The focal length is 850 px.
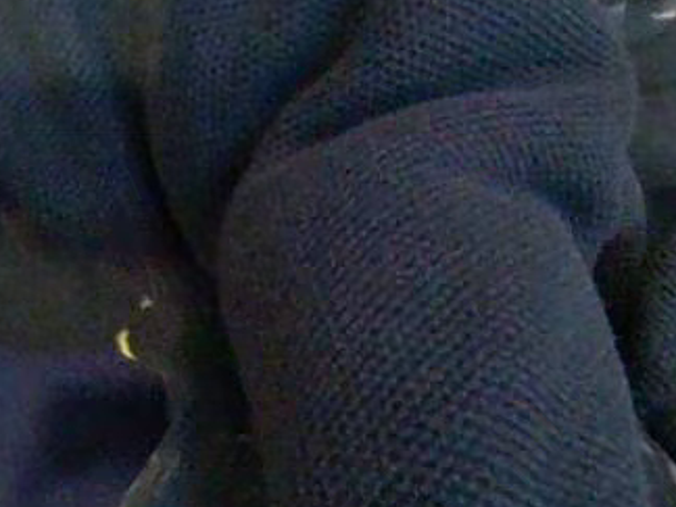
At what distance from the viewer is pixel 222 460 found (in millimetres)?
66

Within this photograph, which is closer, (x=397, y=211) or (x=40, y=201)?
(x=397, y=211)

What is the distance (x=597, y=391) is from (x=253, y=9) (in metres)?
0.045

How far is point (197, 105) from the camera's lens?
7.8 cm

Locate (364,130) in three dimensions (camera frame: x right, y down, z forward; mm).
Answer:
(2, -10, 67)

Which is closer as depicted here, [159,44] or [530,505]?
[530,505]

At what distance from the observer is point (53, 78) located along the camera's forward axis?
0.287ft

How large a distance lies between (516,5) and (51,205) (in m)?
0.054

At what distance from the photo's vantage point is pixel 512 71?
7.3cm

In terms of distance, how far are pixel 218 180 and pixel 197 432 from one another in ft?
0.080

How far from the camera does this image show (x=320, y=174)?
6.4cm

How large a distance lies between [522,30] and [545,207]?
0.017 m

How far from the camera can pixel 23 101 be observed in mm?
89

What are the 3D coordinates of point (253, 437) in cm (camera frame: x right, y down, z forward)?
(-0.6, 1.4, 6.5)

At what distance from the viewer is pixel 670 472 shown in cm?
6.8

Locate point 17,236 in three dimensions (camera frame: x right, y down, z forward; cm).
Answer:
(-3.9, -0.2, 10.1)

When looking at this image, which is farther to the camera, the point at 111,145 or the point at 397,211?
the point at 111,145

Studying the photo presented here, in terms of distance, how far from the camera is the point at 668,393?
0.277ft

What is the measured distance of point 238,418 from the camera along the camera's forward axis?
6.9 cm

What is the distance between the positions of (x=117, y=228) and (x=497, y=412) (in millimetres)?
54
